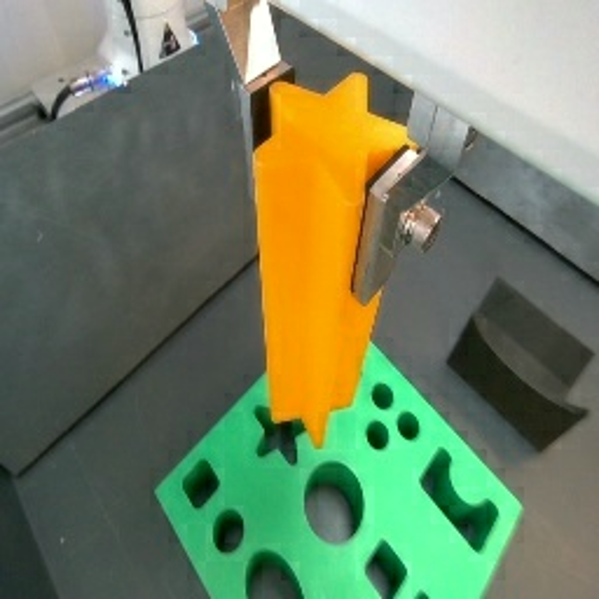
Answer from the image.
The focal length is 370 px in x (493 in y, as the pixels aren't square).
Relative to the camera, the green board @ (235, 429) sits at a depth of 0.346 m.
From the lens, the spot at pixel (190, 436) is about 0.393 m away.
From the green board @ (235, 429) to the spot at pixel (515, 122) it is 0.318 m.
Relative to the camera, the spot at pixel (408, 59) sits at a depth of 0.075 m.
From the camera's viewpoint, the farther of the spot at pixel (553, 403) and the spot at pixel (515, 122) is the spot at pixel (553, 403).
Taking the spot at pixel (480, 104) as the reference, the spot at pixel (115, 204) is farther away by 0.334 m.
From the look of it, the spot at pixel (277, 499) is 0.319 m from the camera.
